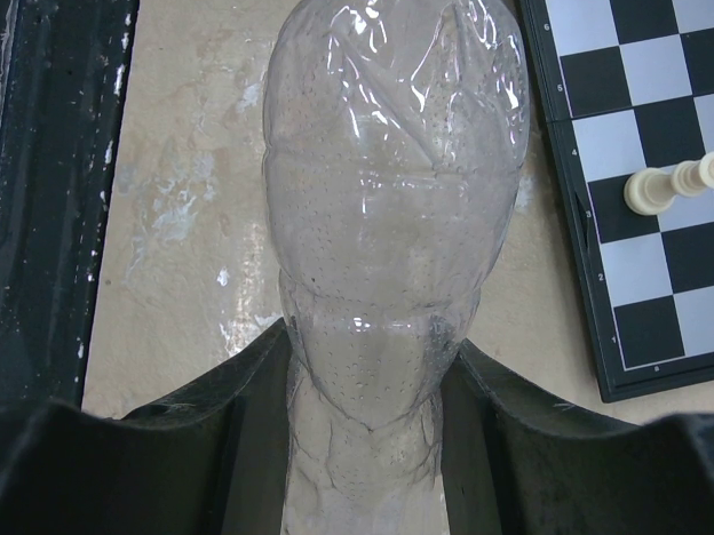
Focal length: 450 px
The camera is separated from the spot at pixel (288, 114) by 3.2 inches.
The distance from the camera to the spot at pixel (45, 226) is 10.2 inches.
The distance between the camera and the spot at pixel (410, 338) comes out to 3.4 inches.
From the viewpoint of this photo, the spot at pixel (323, 420) is 3.9 inches away.
The segment joining the spot at pixel (410, 338) and the spot at pixel (666, 380) has a length of 8.9 inches.
Between the spot at pixel (45, 226) and the spot at pixel (238, 394), the distance is 9.4 inches.
